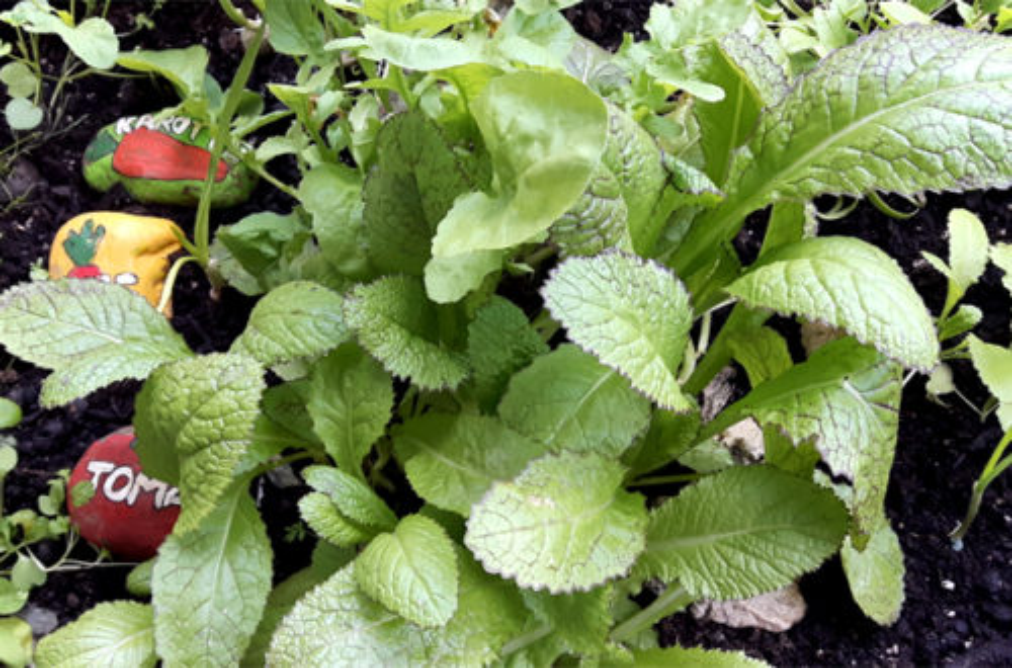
Can you tell me which is farther away, the orange painted rock at column 116, row 252 or the crinkled green leaf at column 741, row 533? The orange painted rock.
What's the distance to the smooth garden stone at column 164, row 162 from the camera position, in metres? Round it. ~0.83 m.
Can you tell how far the plant stem at column 223, row 144 is from the camera, in metres? Round it. ~0.74 m.
Find the distance between the red painted stone at column 122, row 501 and the camera. I need it in metres. Round it. ~0.73 m.
Which is nearer to the camera, would you say: the spot at column 209, row 405 or the spot at column 104, row 573? The spot at column 209, row 405.
distance camera the spot at column 509, row 555
I need it in metres. Round it. ~0.60 m.
How far is the orange painted rock at column 116, row 252 from the crinkled green leaf at column 741, row 533, in metres? Round it. ~0.37 m.
